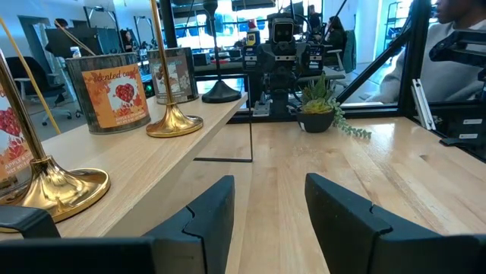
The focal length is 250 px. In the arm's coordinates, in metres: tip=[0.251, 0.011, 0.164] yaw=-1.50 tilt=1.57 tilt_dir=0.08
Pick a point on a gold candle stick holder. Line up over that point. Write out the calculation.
Gold candle stick holder: at (178, 125)
Spot straight below the gripper: below the image
Error right in the image ≈ -0.088 m
Error up in the image ≈ 0.166 m
Image right, in the arm's axes = (cos(yaw), sin(yaw)) = (cos(-1.50), sin(-1.50)) = (0.071, -0.997)
Image up, in the arm's axes = (-sin(yaw), cos(yaw)) = (0.997, 0.071)
Move = error right × image right + error up × image up = -0.088 × (0.071, -0.997) + 0.166 × (0.997, 0.071) = (0.159, 0.100) m
Target = tip + move = (0.251, 0.011) + (0.159, 0.100) = (0.410, 0.111) m
Distance to move = √(0.159² + 0.100²) = 0.188 m
Lined up already (within 0.02 m)? 0.188 ≥ 0.02, so no
